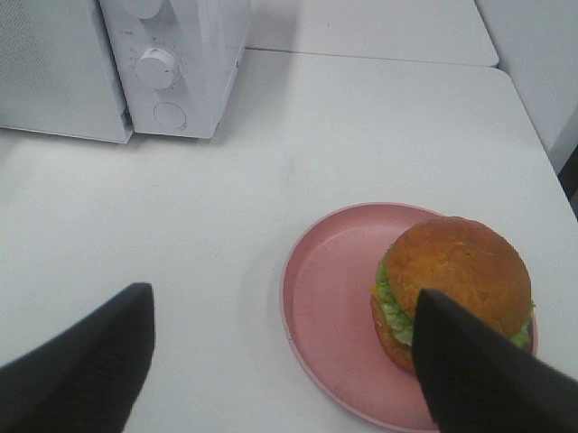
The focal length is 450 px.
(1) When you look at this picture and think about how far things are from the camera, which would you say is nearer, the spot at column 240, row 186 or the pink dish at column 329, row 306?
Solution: The pink dish at column 329, row 306
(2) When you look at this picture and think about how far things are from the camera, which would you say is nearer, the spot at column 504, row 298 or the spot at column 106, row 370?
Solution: The spot at column 106, row 370
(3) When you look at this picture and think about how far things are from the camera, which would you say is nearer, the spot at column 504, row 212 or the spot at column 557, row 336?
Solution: The spot at column 557, row 336
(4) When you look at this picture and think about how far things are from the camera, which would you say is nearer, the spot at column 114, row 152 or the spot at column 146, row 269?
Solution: The spot at column 146, row 269
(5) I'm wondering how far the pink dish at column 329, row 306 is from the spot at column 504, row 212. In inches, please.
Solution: Around 8.9 in
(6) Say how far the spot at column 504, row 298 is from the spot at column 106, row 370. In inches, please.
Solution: Around 11.1 in
